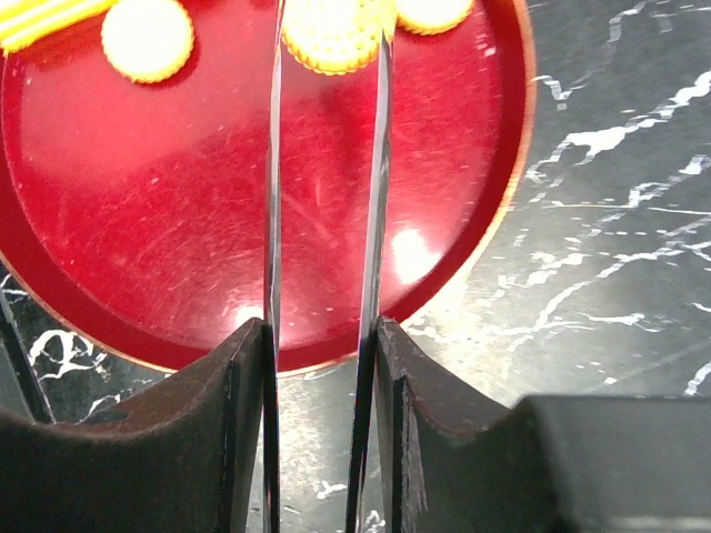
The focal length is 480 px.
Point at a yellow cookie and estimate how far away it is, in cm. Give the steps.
Location: (146, 27)
Opposite edges: (102, 41), (192, 41)
Size in pixels = 192 − 102 = 90 px
Actual size ≈ 4.8 cm
Distance = focal length × actual size / size in pixels = 480 × 4.8 / 90 = 25.6 cm
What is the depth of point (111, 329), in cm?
25.5
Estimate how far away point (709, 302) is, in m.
0.262
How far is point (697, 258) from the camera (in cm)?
26.2
